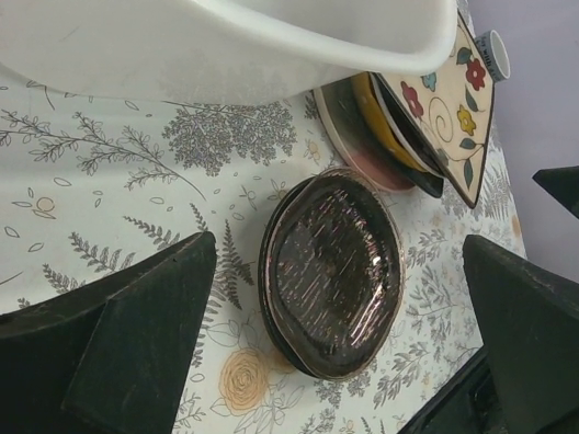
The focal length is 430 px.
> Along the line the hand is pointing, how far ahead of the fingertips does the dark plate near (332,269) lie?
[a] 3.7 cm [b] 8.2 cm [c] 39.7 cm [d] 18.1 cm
b
